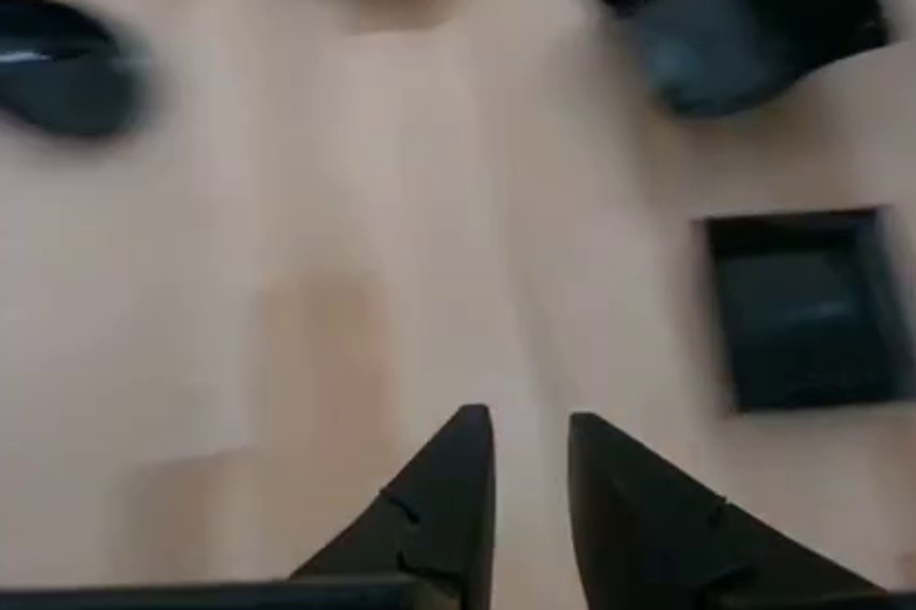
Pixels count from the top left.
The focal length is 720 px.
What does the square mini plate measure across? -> 5.6cm
